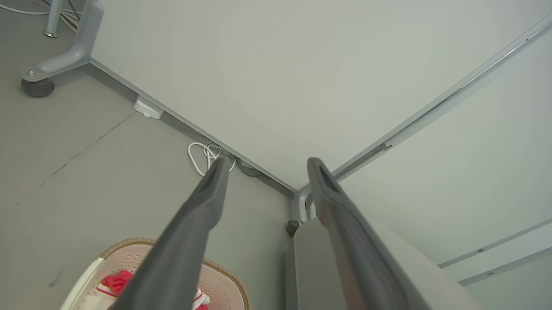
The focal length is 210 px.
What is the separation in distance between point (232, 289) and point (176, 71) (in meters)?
0.629

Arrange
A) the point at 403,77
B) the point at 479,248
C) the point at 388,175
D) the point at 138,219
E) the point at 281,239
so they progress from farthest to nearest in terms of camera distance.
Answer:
the point at 479,248
the point at 388,175
the point at 281,239
the point at 403,77
the point at 138,219

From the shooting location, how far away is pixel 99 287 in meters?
0.376

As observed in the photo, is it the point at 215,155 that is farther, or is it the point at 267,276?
the point at 215,155

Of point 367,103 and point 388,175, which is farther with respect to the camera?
point 388,175

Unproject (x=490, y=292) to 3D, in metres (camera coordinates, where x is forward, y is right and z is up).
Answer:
(1.076, 1.187, -0.802)

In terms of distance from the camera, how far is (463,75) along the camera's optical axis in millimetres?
649

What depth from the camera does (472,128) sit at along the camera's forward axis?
75.3 centimetres

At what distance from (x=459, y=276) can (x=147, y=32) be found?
1987mm

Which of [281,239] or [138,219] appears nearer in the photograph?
[138,219]

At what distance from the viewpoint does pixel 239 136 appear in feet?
2.651

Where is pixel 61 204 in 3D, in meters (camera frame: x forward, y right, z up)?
(0.436, -0.462, -0.123)

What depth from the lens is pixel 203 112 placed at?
74.8cm

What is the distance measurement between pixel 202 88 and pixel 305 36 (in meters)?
0.363

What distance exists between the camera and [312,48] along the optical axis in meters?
0.620

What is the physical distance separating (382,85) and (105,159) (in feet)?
2.793

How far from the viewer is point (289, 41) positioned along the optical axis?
2.000 ft

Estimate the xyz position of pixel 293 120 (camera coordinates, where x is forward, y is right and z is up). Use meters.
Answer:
(0.763, 0.067, 0.100)

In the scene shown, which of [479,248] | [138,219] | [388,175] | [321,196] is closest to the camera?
[321,196]

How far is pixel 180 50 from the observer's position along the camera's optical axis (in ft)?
2.061

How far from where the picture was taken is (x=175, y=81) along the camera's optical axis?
0.684m

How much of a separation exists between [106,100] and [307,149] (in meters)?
0.716

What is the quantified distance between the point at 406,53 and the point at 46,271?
39.21 inches
